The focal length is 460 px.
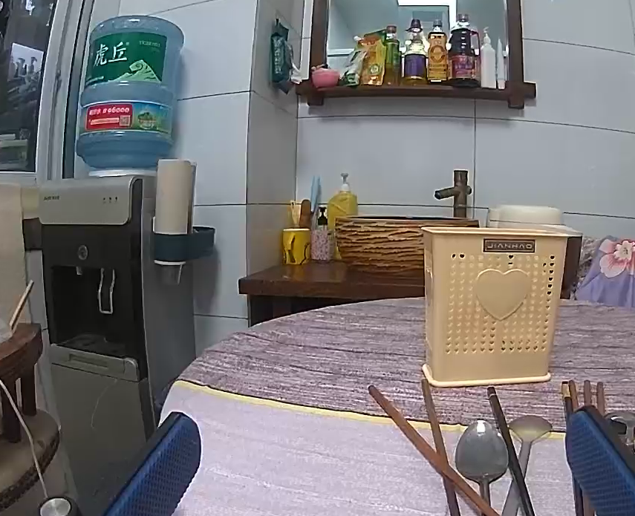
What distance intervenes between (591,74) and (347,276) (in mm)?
1078

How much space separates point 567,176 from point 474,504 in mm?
1369

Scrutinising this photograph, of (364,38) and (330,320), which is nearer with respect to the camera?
(330,320)

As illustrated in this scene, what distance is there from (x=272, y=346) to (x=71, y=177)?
0.946 metres

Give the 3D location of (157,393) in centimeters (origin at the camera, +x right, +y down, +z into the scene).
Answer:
(-40.2, 32.4, 103.9)

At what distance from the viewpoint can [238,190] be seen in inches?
46.05

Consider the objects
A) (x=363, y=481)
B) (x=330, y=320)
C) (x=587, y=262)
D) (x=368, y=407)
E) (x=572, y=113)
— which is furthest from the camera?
(x=572, y=113)

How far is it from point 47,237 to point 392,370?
94.1 centimetres

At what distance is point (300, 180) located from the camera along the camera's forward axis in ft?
5.064

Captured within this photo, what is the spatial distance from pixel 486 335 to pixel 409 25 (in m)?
1.327

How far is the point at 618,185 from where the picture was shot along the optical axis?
4.159ft

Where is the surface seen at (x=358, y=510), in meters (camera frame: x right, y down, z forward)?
(0.021, 0.151, 0.243)

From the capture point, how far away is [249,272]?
1.202 meters

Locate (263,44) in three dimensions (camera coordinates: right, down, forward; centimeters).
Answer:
(-16.7, -59.6, 117.4)

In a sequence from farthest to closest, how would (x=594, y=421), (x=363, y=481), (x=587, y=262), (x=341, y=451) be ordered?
(x=587, y=262)
(x=341, y=451)
(x=363, y=481)
(x=594, y=421)

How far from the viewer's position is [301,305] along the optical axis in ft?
3.713

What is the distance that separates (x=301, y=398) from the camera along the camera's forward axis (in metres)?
0.415

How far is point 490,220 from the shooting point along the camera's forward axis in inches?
39.03

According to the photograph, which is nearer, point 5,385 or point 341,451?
point 341,451

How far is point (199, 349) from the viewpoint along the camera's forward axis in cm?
125.3

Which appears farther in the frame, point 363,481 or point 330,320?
point 330,320

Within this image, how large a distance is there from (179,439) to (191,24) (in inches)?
52.00

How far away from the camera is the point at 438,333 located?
42.5 centimetres
